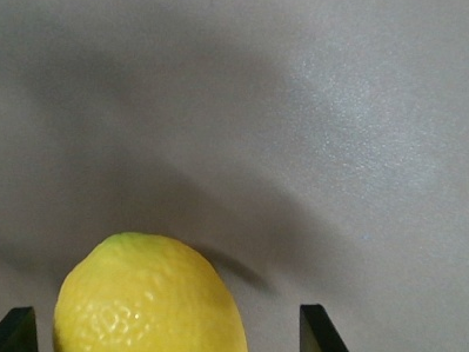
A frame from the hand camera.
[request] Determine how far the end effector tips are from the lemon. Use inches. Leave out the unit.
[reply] 1.5
